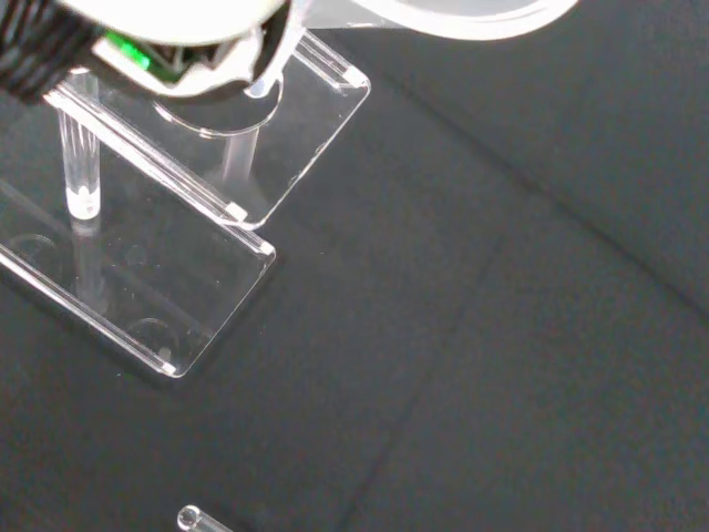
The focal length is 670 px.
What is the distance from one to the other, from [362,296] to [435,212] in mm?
86

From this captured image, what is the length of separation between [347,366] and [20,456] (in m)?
0.17

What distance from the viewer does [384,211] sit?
1.468ft

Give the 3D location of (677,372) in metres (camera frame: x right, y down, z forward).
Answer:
(0.226, 0.075, 0.483)

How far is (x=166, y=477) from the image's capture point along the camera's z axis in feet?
1.14

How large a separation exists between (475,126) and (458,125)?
0.01 m

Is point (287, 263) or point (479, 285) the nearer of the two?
point (287, 263)

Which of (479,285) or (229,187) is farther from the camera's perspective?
(479,285)

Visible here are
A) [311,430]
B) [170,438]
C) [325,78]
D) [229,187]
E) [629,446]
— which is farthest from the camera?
[629,446]

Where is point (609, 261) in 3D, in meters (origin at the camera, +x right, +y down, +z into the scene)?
(0.185, -0.004, 0.499)

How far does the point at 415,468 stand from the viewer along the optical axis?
394 millimetres

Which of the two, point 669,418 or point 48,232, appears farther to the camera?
point 669,418

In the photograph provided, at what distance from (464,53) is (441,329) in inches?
8.86

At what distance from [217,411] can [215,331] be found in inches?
1.75

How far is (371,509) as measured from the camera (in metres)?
0.38

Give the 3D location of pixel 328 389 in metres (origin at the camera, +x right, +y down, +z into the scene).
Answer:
(-0.017, 0.071, 0.392)

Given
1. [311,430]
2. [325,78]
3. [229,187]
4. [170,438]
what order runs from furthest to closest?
[311,430]
[170,438]
[325,78]
[229,187]

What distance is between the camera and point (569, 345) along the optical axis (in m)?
0.46

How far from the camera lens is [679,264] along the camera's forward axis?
1.710 ft

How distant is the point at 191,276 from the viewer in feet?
1.27

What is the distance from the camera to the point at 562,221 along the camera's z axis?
49.7cm

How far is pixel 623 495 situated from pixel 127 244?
0.34 metres

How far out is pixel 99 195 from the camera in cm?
36.7
